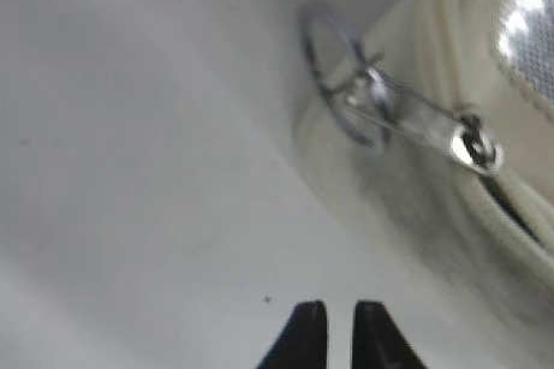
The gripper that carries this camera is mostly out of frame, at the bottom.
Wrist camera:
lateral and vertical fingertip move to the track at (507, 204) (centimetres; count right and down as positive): 2.9, -3.5
